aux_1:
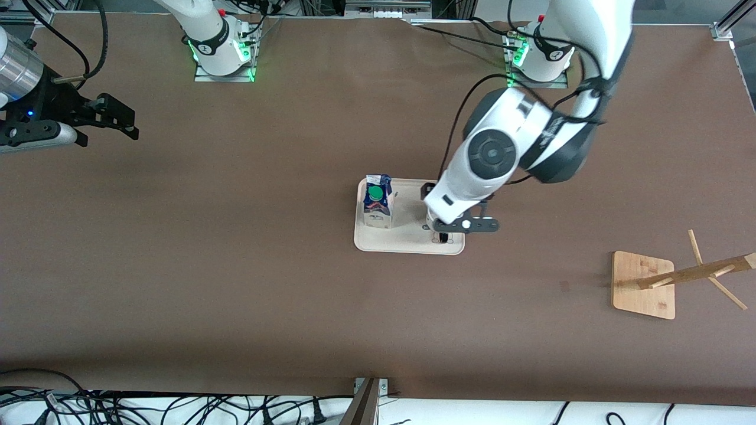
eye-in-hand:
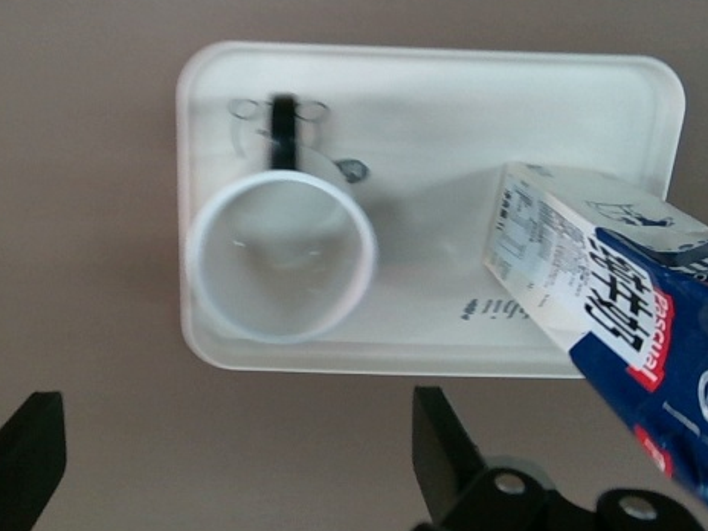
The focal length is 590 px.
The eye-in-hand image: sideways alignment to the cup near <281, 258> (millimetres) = right 11
